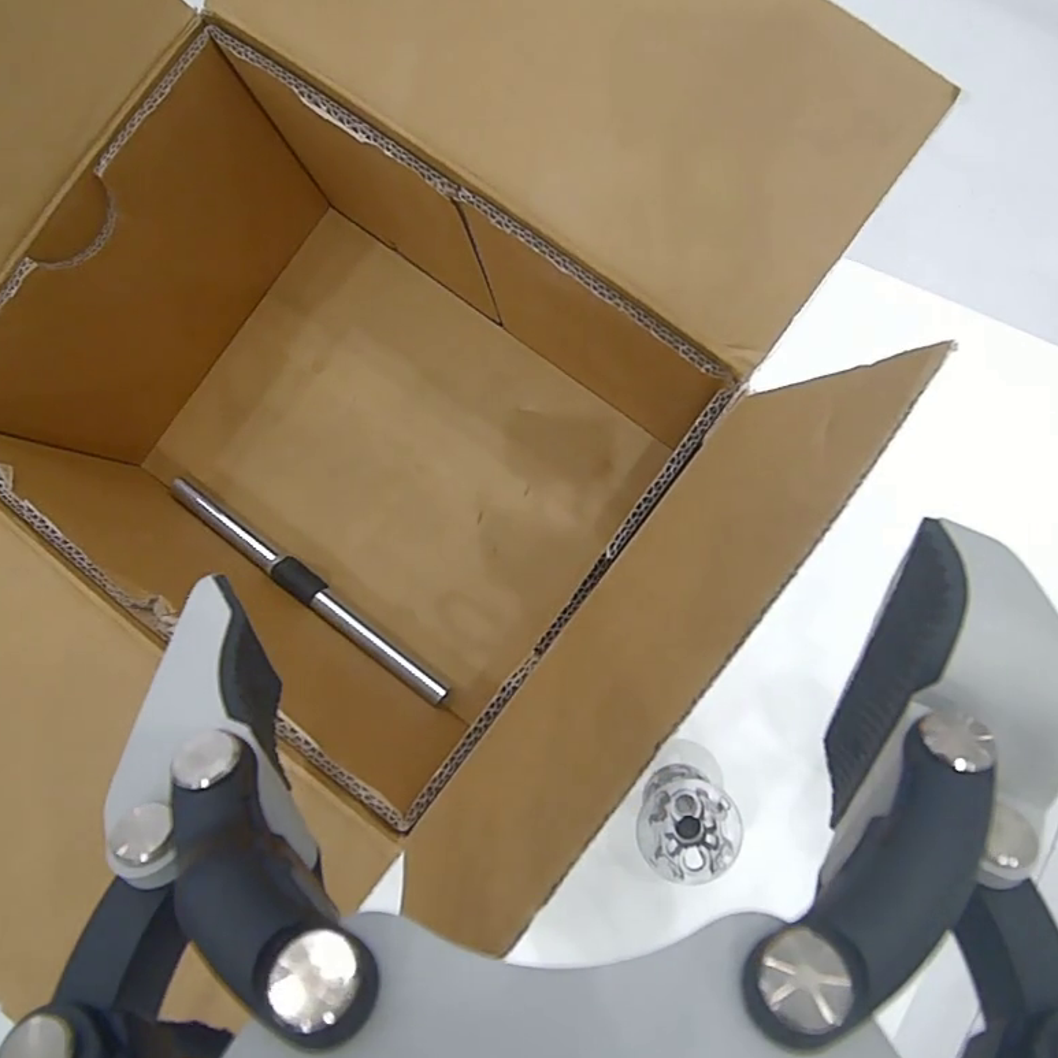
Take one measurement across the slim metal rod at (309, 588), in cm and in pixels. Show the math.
True size ~ 21.7 cm
Edge pixels: (173, 481), (446, 695)
Size in pixels = sqrt((446 - 173)**2 + (695 - 481)**2) = 347 px
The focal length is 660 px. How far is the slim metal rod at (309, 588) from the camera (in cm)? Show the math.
Distance = focal length * true size / size in pixels = 660 * 21.7 / 347 = 41.3 cm
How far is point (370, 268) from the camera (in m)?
0.44
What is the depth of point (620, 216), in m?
0.26
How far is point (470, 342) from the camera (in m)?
0.43
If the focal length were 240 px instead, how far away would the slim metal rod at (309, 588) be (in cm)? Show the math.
Distance = focal length * true size / size in pixels = 240 * 21.7 / 347 = 15.0 cm
